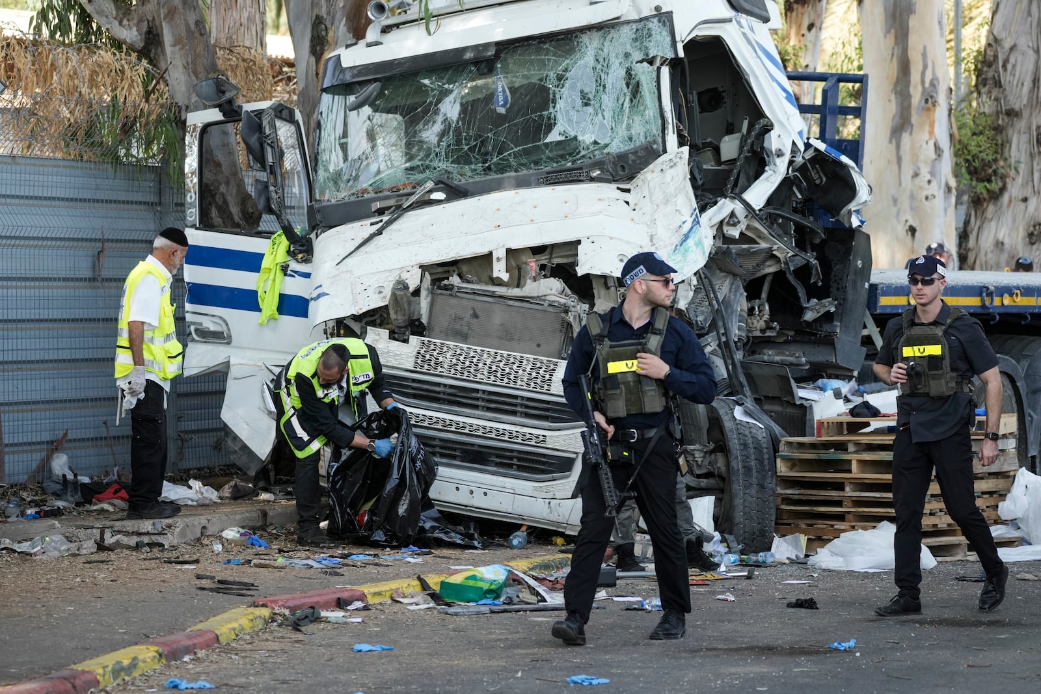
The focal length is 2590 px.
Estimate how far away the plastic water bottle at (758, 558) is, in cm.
1631.2
